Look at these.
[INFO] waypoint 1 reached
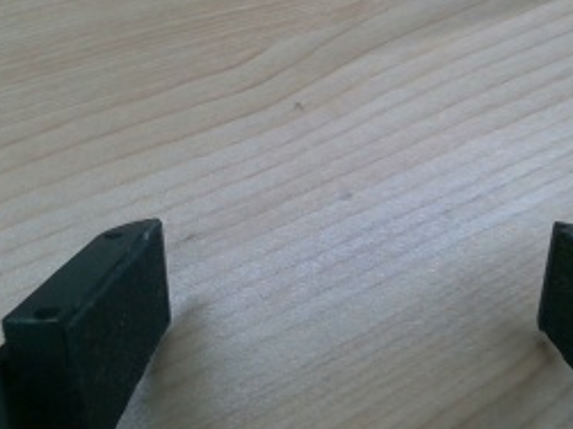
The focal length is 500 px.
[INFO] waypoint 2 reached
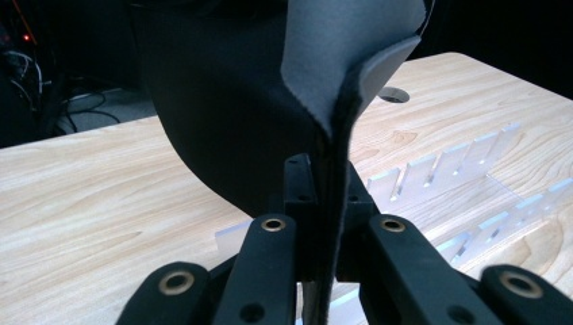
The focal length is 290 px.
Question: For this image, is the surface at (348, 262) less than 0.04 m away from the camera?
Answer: No.

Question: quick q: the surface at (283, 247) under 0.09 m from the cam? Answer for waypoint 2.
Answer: Yes.

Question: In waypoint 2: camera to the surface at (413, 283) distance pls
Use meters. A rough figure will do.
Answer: Estimated at 0.05 m.

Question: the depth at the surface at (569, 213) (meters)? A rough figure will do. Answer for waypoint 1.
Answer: About 0.16 m from the camera.

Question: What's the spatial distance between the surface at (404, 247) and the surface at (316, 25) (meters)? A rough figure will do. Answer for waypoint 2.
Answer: Roughly 0.05 m in a straight line.

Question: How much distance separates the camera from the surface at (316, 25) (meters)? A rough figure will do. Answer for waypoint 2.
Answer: It's 0.06 m away.

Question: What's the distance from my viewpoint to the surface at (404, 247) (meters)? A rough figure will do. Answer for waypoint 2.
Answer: Roughly 0.06 m from the viewpoint.

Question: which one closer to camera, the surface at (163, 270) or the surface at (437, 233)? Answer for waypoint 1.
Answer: The surface at (163, 270) is nearer the lens.

